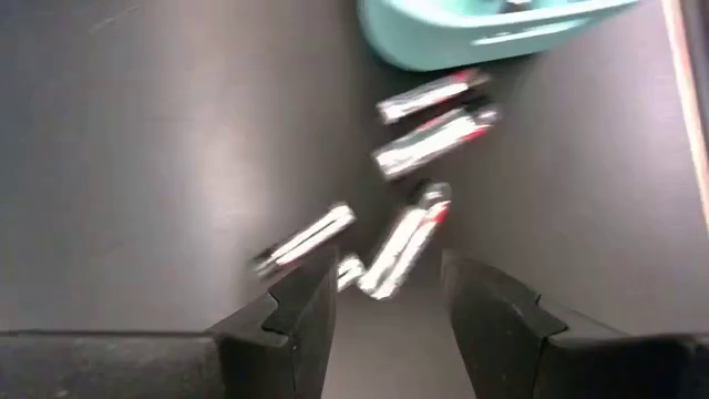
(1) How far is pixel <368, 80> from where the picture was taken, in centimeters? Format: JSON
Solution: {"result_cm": 15.6}
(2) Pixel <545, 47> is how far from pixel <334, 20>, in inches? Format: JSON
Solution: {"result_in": 3.5}
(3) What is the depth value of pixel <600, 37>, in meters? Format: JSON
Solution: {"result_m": 0.161}
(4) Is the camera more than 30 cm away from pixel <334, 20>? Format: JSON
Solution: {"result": false}
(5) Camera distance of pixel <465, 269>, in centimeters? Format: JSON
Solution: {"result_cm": 8.6}
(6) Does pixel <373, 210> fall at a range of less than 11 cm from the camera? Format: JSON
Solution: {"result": false}
